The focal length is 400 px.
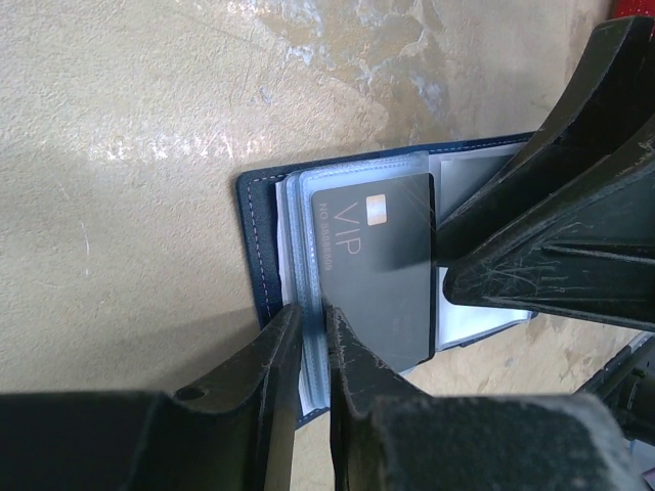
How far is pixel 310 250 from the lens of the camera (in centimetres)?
14.1

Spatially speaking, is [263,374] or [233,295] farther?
[233,295]

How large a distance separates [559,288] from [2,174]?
0.168m

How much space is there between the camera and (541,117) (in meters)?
0.249

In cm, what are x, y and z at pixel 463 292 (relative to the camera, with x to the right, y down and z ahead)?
(4.5, 1.5, 13.9)

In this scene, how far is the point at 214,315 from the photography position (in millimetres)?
136

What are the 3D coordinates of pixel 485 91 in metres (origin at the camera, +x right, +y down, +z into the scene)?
(0.081, -0.084, 0.211)

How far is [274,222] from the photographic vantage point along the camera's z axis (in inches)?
5.45

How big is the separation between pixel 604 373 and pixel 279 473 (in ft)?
1.279

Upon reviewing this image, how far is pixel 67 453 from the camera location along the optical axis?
0.098ft

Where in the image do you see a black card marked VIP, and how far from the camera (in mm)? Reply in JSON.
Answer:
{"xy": [379, 265], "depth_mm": 157}

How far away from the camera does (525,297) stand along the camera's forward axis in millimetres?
139

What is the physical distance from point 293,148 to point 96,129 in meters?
0.063

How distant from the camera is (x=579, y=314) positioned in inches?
5.34

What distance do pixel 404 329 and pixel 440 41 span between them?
0.441 ft

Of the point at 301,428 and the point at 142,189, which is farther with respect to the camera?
the point at 301,428

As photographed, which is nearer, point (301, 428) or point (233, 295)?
point (233, 295)

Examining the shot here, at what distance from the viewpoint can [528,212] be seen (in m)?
0.133
